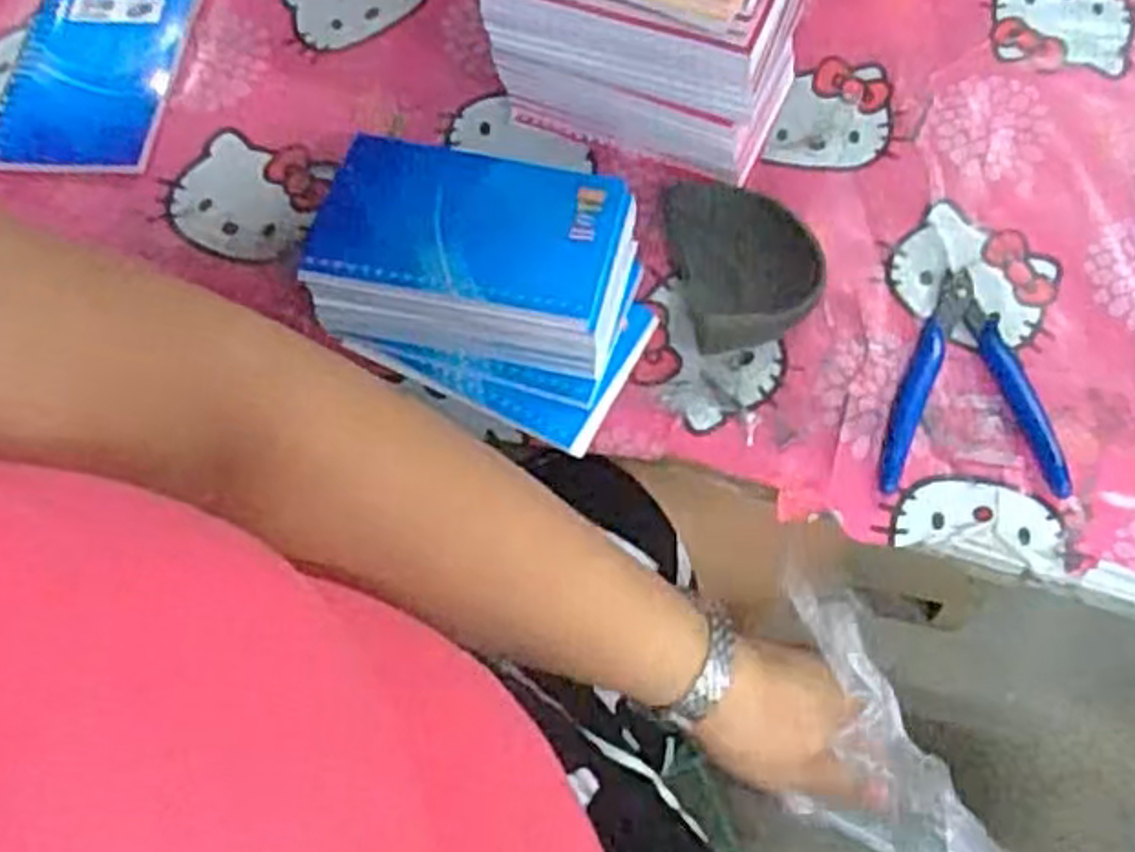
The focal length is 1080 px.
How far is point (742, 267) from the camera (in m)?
0.512
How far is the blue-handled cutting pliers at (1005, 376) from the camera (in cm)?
51.7
